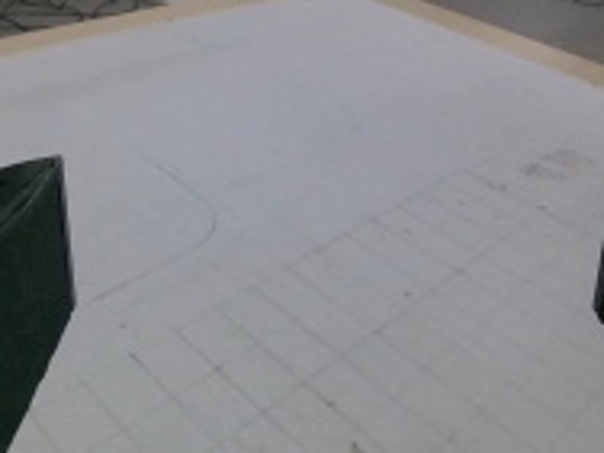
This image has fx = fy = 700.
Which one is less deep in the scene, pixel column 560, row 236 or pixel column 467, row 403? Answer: pixel column 467, row 403
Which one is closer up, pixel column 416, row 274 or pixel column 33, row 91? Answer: pixel column 416, row 274
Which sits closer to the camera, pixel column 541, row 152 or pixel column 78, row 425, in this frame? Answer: pixel column 78, row 425
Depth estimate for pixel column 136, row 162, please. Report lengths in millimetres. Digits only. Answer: 351
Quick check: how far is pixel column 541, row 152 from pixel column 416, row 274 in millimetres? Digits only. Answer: 155
